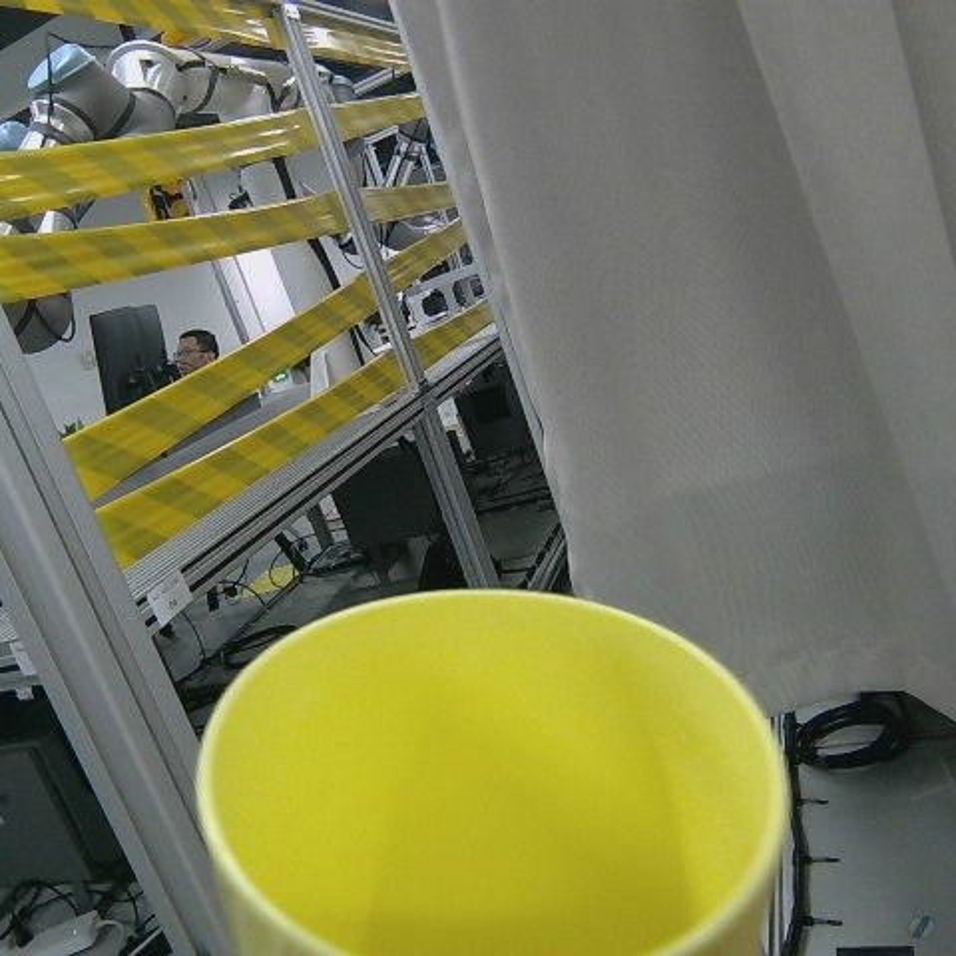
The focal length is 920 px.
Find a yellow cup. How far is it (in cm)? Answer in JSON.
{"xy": [447, 771], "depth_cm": 15.9}
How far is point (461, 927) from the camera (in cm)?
15.5
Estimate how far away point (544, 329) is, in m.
0.83
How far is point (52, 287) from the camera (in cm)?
126.5
